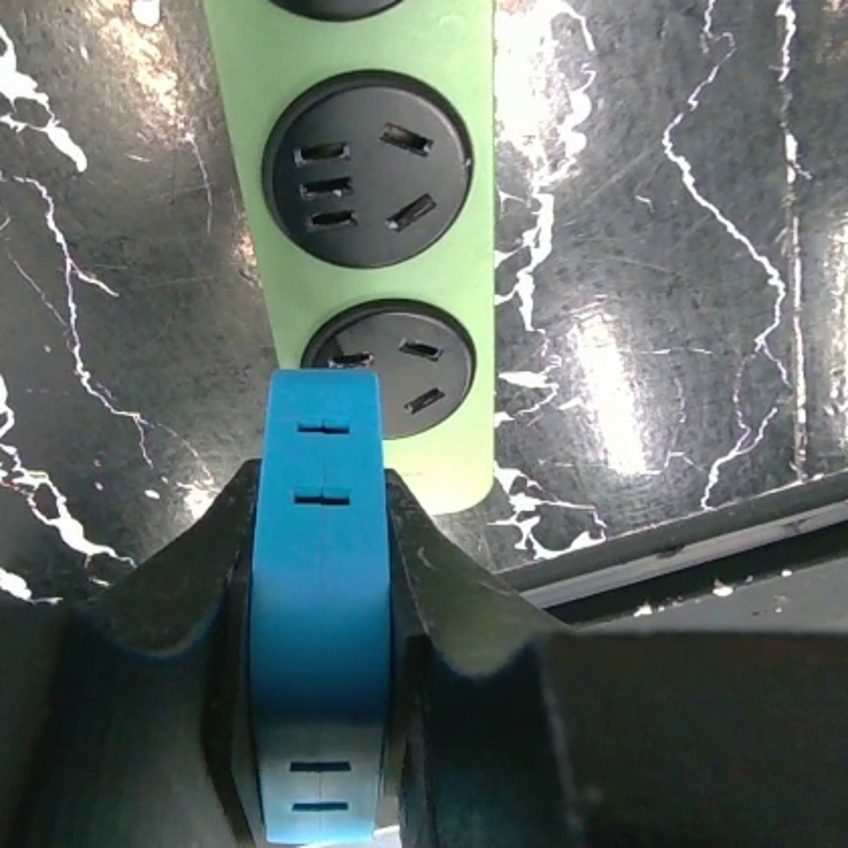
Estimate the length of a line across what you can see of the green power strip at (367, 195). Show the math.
Actual size ≈ 4.5 cm
Endpoints: (243, 195), (493, 195)
Size in the image = 493 - 243 = 250 px
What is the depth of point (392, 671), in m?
0.094
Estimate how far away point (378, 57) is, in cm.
12.5
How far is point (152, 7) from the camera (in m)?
0.146
